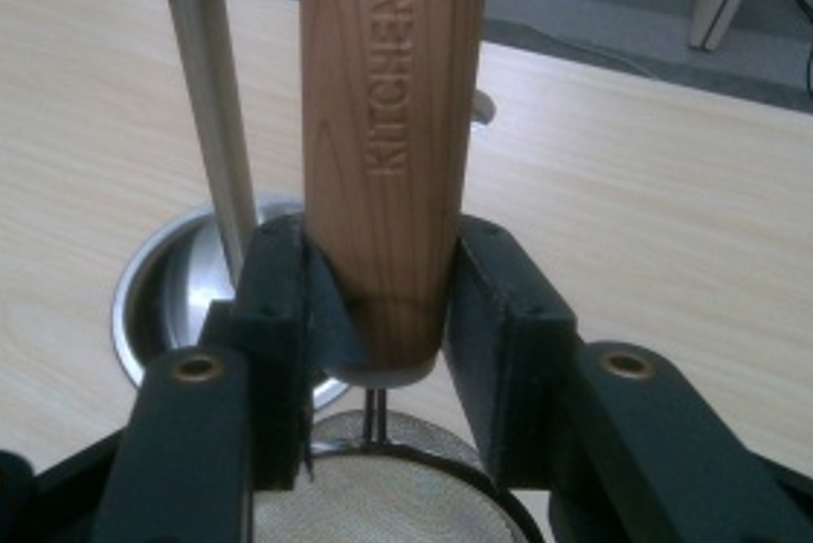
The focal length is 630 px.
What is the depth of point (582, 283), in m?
0.345
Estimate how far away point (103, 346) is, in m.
0.329
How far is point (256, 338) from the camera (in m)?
0.074
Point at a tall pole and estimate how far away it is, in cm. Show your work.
Location: (201, 62)
Endpoints: (188, 83), (234, 73)
Span in the image = sqrt((234 - 188)^2 + (83 - 73)^2) = 47 px
Physical span: about 1.8 cm
Depth = focal length * physical span / span in the image = 630 * 1.8 / 47 = 24.1 cm
